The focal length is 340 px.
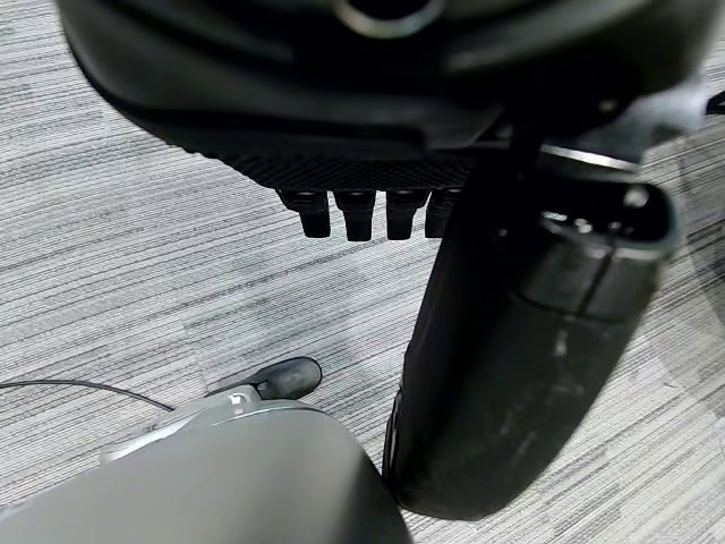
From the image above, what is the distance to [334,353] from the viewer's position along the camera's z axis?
1.982ft

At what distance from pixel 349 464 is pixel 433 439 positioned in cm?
6.8

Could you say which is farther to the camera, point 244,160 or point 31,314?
point 31,314

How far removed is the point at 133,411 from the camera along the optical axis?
0.530m

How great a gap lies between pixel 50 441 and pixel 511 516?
30.66 inches

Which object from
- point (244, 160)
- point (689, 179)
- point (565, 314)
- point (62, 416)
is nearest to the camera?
point (565, 314)

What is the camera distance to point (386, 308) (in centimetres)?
63.4

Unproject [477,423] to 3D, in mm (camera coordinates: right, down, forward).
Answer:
(16, 22, 56)

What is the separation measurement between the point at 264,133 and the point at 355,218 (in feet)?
0.314

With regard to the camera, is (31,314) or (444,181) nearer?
(444,181)

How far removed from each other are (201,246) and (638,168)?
62.9 cm

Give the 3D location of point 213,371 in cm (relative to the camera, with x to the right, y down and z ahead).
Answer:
(-27.3, 13.8, 55.9)

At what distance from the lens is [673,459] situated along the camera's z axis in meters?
0.740

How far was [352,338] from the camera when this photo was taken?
61.4 centimetres

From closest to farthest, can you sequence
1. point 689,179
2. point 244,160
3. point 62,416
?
1. point 244,160
2. point 62,416
3. point 689,179

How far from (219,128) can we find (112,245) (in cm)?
64.2

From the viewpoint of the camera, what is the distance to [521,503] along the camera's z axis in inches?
25.67

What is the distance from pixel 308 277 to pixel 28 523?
51.3 centimetres

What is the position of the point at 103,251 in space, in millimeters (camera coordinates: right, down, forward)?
(-444, -57, 547)

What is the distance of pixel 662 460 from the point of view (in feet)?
2.404

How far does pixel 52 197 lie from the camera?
1.766 ft

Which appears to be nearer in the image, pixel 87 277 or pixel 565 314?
pixel 565 314

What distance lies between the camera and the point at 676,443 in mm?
747
